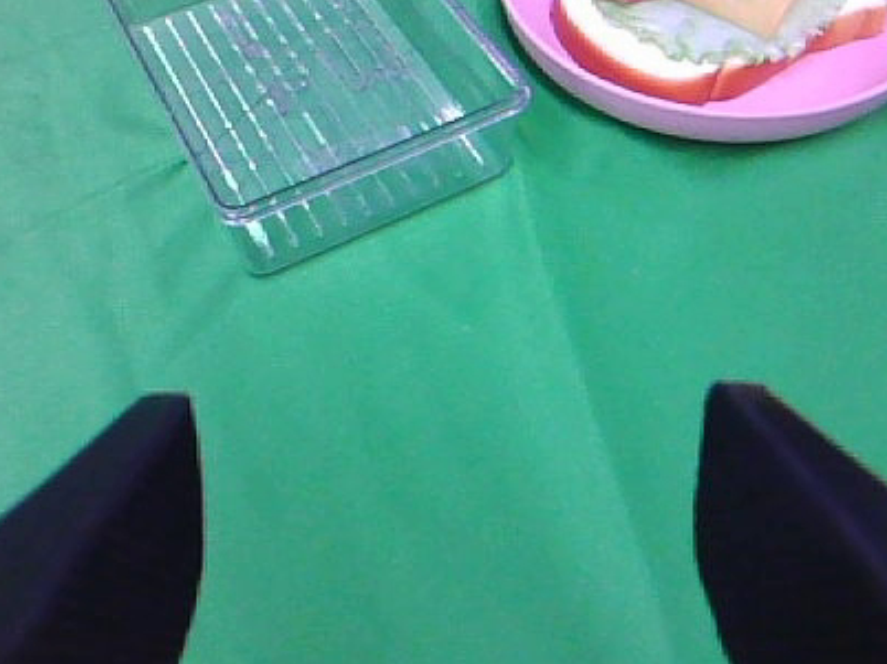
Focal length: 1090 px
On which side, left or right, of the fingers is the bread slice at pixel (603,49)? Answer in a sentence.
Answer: I'd say right.
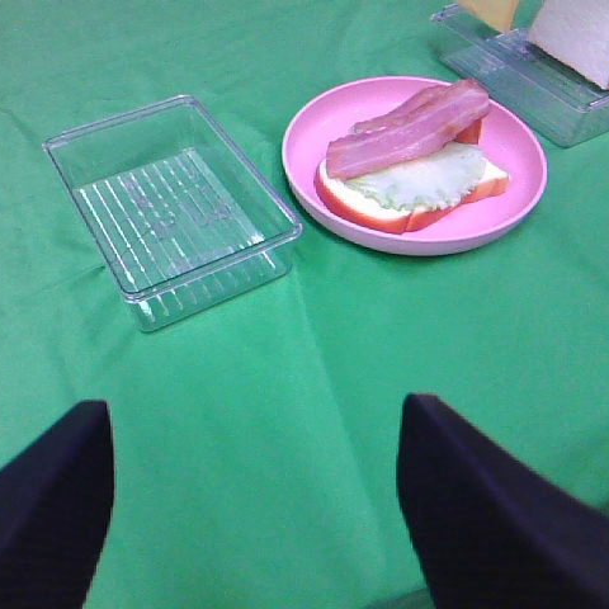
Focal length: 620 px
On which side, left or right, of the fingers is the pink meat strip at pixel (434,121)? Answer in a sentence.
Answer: I'd say right.
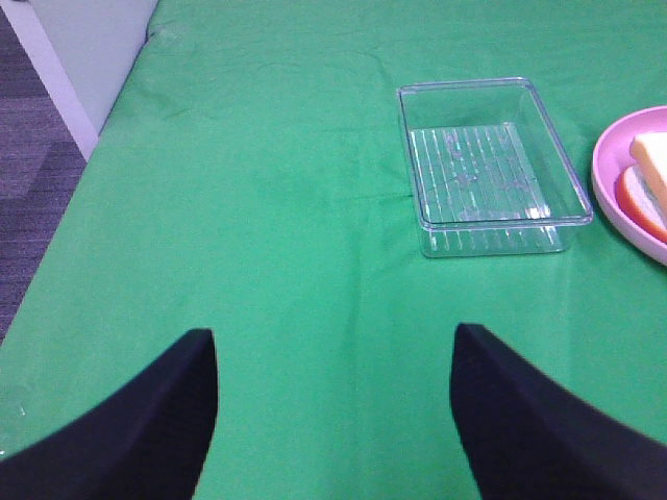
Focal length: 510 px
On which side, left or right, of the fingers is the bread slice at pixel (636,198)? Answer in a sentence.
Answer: I'd say right.
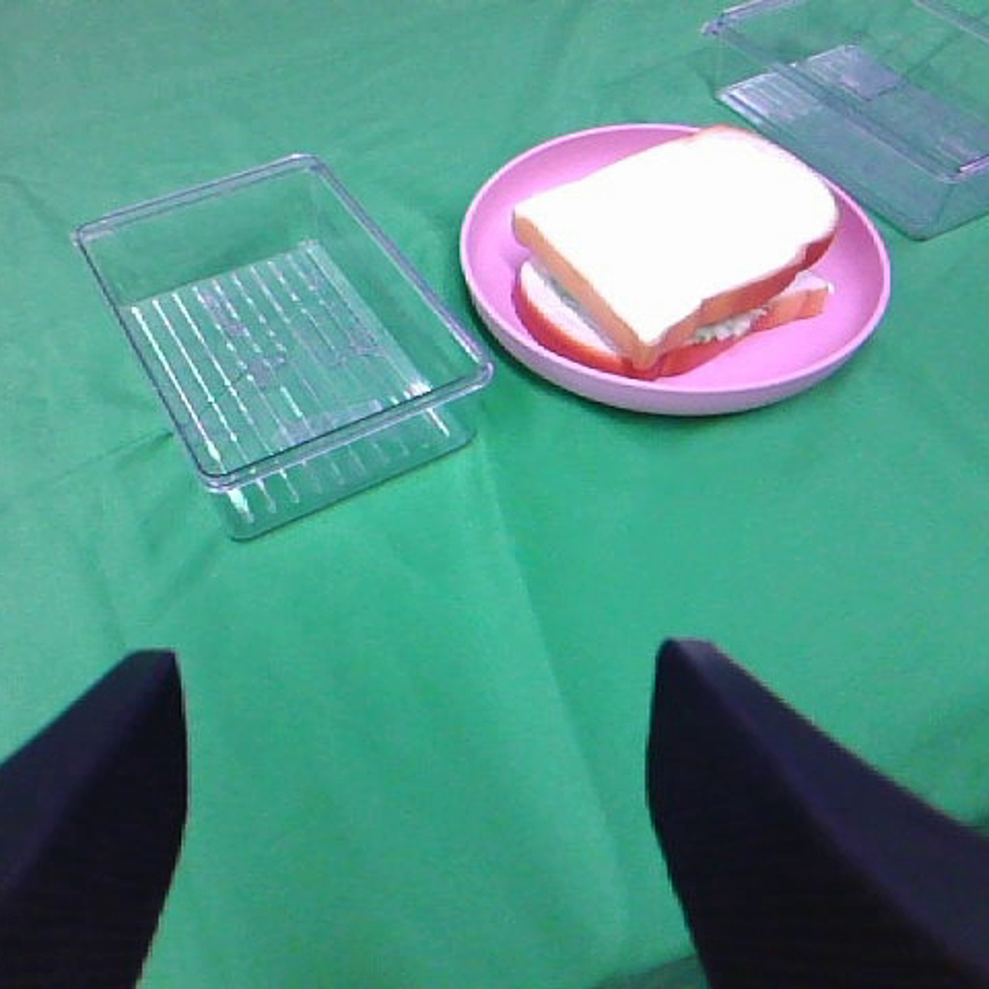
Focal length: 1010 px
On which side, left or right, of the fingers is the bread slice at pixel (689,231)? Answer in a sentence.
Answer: I'd say right.
